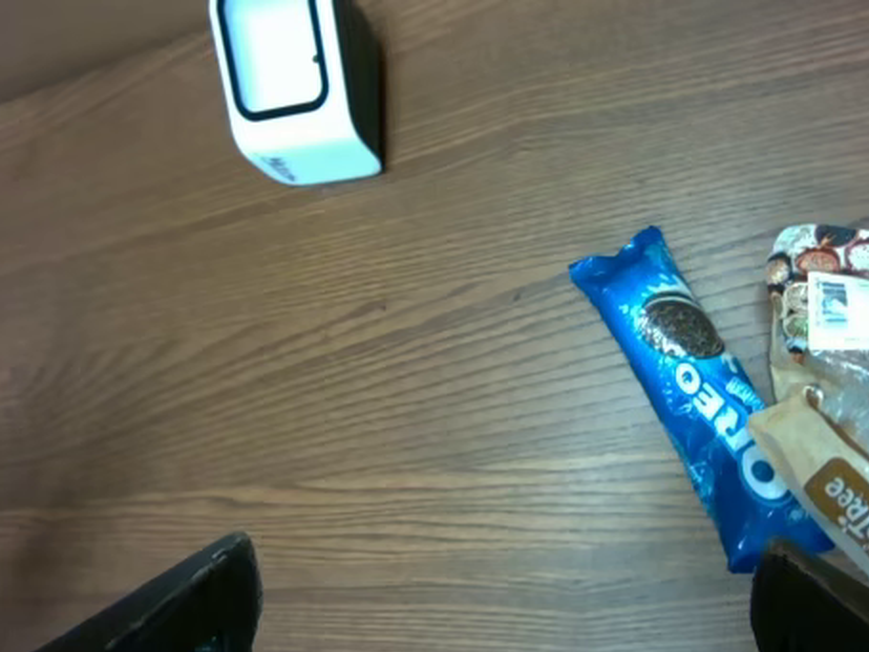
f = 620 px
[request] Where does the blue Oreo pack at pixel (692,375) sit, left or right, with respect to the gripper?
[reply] right
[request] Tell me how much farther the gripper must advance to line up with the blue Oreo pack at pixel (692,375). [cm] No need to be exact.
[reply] about 23 cm
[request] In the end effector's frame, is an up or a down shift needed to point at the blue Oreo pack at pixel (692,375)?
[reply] down
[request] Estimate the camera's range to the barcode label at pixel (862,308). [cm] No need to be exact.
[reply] about 30 cm
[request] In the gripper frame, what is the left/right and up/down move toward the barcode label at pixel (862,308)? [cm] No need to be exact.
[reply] right by 17 cm; down by 4 cm
